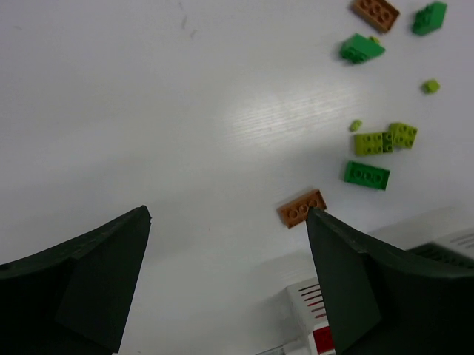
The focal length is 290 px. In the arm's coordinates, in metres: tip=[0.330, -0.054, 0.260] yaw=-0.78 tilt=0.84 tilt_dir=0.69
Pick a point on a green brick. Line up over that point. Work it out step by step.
Green brick: at (359, 174)
Where the gripper would land: (212, 184)
Error right in the picture ≈ 0.211 m
Error up in the picture ≈ 0.013 m
Picture right, in the arm's axes = (cos(yaw), sin(yaw)) = (cos(-0.78), sin(-0.78)) = (0.711, -0.703)
Picture up, in the arm's axes = (-sin(yaw), cos(yaw)) = (0.703, 0.711)
Move = error right · picture right + error up · picture up = 0.211 · (0.711, -0.703) + 0.013 · (0.703, 0.711) = (0.159, -0.139) m
Goal = tip + move = (0.330, -0.054) + (0.159, -0.139) = (0.489, -0.193) m
Distance to move = √(0.159² + (-0.139)²) = 0.211 m
Already lined up (within 0.02 m)? 0.211 ≥ 0.02, so no
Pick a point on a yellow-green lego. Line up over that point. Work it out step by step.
Yellow-green lego: at (404, 132)
Where the gripper would land: (212, 184)
Error right in the picture ≈ 0.271 m
Error up in the picture ≈ 0.072 m
Picture right, in the arm's axes = (cos(yaw), sin(yaw)) = (cos(-0.78), sin(-0.78)) = (0.711, -0.703)
Picture up, in the arm's axes = (-sin(yaw), cos(yaw)) = (0.703, 0.711)
Move = error right · picture right + error up · picture up = 0.271 · (0.711, -0.703) + 0.072 · (0.703, 0.711) = (0.243, -0.139) m
Goal = tip + move = (0.330, -0.054) + (0.243, -0.139) = (0.573, -0.193) m
Distance to move = √(0.243² + (-0.139)²) = 0.280 m
Already lined up (within 0.02 m)? 0.280 ≥ 0.02, so no
